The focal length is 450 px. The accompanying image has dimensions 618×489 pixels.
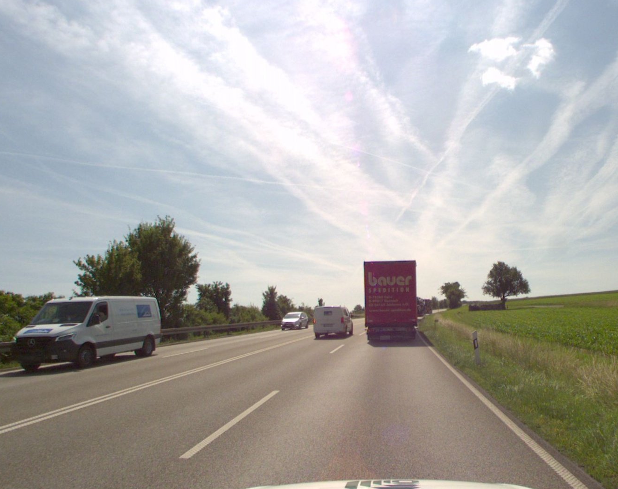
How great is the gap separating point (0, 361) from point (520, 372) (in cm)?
1926

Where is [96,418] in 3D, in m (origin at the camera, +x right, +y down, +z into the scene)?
(-3.17, 2.62, 7.13)

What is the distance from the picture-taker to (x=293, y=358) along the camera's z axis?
49.5ft

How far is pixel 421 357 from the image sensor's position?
1407cm

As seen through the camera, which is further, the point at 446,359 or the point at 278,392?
the point at 446,359

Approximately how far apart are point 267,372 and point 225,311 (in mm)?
31718

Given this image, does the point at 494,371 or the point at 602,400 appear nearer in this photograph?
the point at 602,400

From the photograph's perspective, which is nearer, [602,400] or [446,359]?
[602,400]

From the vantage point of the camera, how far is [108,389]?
32.6 feet

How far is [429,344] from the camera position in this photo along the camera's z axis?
18669mm

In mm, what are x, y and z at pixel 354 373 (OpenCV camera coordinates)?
(1145, 3094, 10699)

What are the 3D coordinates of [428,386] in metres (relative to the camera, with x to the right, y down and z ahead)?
(2.38, 2.75, 8.44)

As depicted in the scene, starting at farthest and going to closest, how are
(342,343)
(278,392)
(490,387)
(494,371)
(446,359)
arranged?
(342,343)
(446,359)
(494,371)
(278,392)
(490,387)

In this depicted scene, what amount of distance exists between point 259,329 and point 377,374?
32.5m

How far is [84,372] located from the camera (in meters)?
13.8

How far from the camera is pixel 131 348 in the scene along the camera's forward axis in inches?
694

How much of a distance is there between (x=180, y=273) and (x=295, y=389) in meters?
25.7

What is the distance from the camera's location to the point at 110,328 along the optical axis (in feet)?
54.4

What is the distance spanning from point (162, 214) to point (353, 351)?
20479mm

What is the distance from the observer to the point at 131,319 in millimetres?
17794

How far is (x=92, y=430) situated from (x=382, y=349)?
12494mm

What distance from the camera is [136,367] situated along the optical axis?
1444 centimetres

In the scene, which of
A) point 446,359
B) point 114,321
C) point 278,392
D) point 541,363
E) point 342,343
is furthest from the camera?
point 342,343
